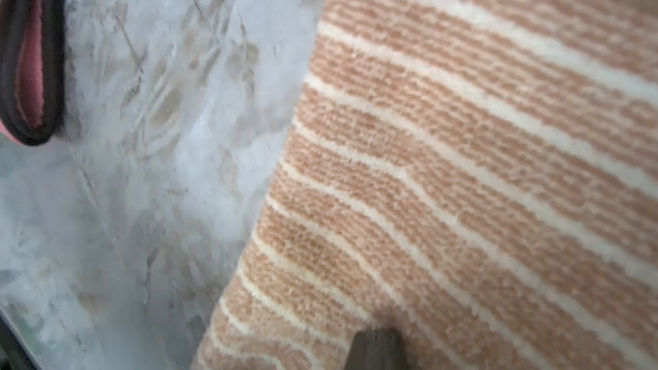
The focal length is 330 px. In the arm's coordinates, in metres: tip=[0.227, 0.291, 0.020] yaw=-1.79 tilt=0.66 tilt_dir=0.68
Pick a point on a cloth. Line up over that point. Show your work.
Cloth: at (560, 190)
Spot straight below the gripper: (380, 348)
Gap right in the picture ≈ 0.044 m
Gap up in the picture ≈ 0.047 m
Picture right, in the arm's axes = (cos(yaw), sin(yaw)) = (cos(-1.79), sin(-1.79)) = (-0.217, -0.976)
Picture up, in the arm's axes = (-sin(yaw), cos(yaw)) = (0.976, -0.217)
Move = gap right · picture right + gap up · picture up = 0.044 · (-0.217, -0.976) + 0.047 · (0.976, -0.217) = (0.036, -0.053) m
Goal = tip + move = (0.227, 0.291) + (0.036, -0.053) = (0.263, 0.238) m
Length of the move = √(0.036² + (-0.053)²) = 0.064 m
Lined up already (within 0.02 m)? 0.064 ≥ 0.02, so no
